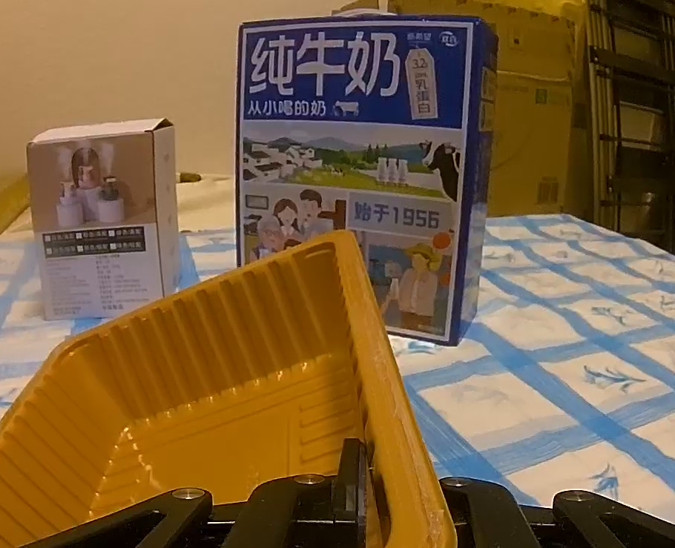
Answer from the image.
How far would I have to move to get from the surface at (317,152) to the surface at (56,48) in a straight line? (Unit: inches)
Roughly 39.3 inches
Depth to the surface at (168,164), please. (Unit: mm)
Roughly 538 millimeters
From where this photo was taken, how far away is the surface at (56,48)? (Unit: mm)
Roughly 1112 millimeters
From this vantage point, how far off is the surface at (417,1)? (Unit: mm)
Roughly 826 millimeters
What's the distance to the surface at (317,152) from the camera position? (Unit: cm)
Roughly 48.4 centimeters
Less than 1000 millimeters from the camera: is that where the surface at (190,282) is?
Yes
